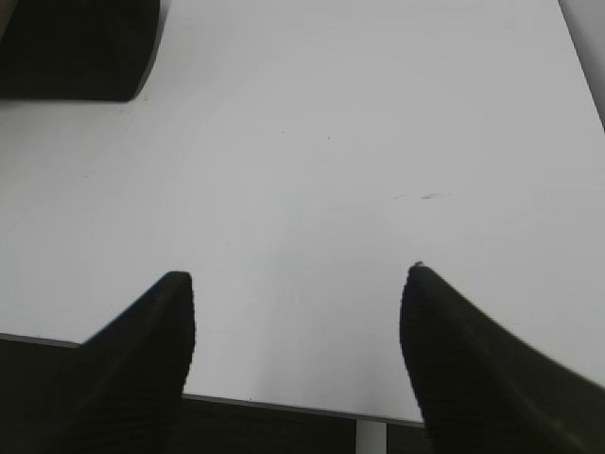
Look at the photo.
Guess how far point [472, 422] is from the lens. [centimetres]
8.0 centimetres
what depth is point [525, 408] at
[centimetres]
6.4 centimetres
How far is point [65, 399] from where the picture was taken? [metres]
0.067 metres
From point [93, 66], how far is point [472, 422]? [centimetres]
42.3 centimetres
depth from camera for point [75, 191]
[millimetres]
372 millimetres
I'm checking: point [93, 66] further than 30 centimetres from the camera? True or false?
true
